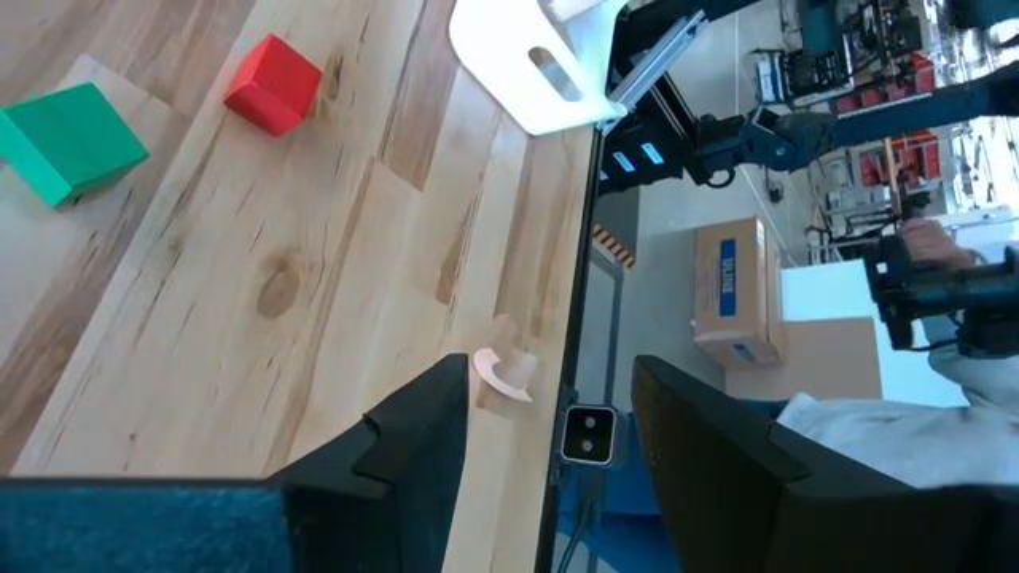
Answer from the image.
Is the red cube farther from the camera than the green block, or is it the other way around?
Answer: red cube
Could you tell me whether the red cube would fit into a gap 0.7 inches wide? Write 1 for yes and 0 for no.
Answer: 0
